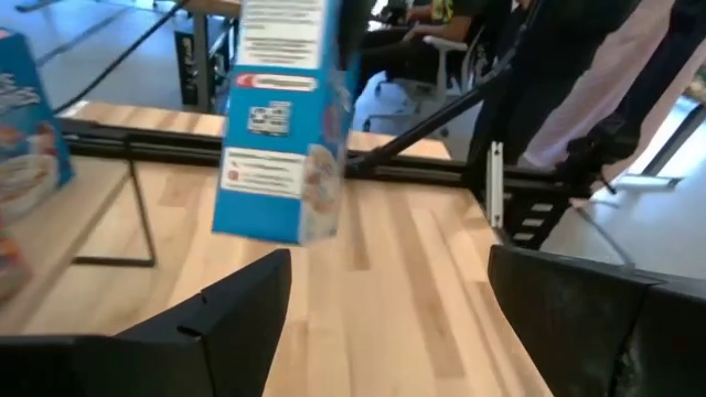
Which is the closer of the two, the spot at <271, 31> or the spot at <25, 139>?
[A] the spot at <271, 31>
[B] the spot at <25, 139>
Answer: A
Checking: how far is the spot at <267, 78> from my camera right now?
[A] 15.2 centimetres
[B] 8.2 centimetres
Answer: A
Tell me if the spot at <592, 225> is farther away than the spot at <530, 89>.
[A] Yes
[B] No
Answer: A
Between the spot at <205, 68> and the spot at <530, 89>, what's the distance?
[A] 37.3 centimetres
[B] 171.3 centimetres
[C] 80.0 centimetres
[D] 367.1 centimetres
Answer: B
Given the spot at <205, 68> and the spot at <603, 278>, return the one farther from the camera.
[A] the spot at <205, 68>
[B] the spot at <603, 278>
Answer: A
